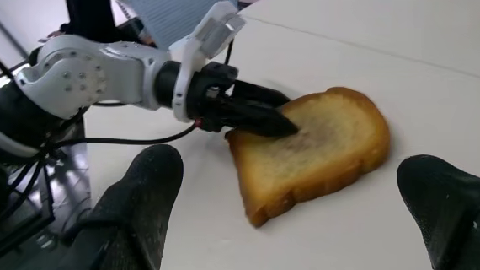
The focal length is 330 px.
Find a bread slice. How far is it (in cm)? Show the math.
Position in the image: (341, 143)
Edge pixels: (239, 180), (381, 115)
Size in pixels = √((381 − 239)² + (180 − 115)²) = 156 px
Actual size ≈ 13.6 cm
Distance = focal length × actual size / size in pixels = 330 × 13.6 / 156 = 28.8 cm
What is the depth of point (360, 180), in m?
0.266
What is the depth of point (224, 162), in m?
0.349
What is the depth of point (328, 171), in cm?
26.0
